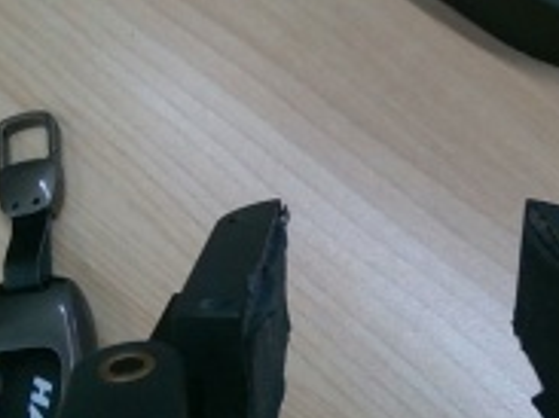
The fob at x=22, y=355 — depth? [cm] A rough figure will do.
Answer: Roughly 20 cm.
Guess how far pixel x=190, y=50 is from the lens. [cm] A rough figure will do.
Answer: I'd estimate 26 cm.
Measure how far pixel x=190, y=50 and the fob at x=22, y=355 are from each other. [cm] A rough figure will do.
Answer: Approximately 13 cm.
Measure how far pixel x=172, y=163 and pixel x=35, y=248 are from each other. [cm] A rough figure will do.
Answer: About 5 cm, straight-line.
